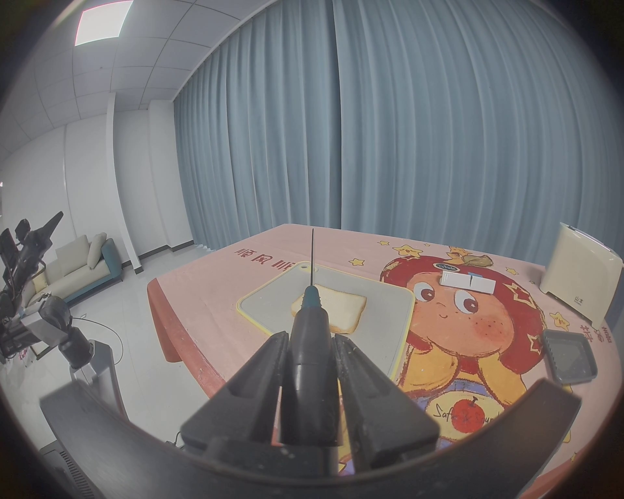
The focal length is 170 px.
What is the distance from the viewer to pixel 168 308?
0.814 feet

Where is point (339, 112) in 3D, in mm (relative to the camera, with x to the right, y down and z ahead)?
(171, -846, 857)

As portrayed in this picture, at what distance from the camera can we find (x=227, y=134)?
1.368 metres

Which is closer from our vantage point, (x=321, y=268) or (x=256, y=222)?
(x=321, y=268)

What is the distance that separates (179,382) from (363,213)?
1.505m

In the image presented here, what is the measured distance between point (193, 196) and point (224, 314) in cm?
273.5

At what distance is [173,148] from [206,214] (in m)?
1.463

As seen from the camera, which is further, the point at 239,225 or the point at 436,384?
the point at 239,225

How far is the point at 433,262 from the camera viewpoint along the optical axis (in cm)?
36.3

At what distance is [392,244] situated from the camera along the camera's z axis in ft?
1.574

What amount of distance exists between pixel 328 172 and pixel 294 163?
0.323m

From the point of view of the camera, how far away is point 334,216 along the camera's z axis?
112.6cm

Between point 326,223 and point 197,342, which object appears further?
point 326,223

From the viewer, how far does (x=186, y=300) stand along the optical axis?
0.275 meters

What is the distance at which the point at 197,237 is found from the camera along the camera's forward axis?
2.614 metres

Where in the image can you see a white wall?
(79, 176)

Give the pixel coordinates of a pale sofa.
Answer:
(71, 256)

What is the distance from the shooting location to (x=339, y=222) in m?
1.147

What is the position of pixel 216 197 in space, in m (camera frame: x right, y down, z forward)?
(-1.164, -0.647, 1.855)
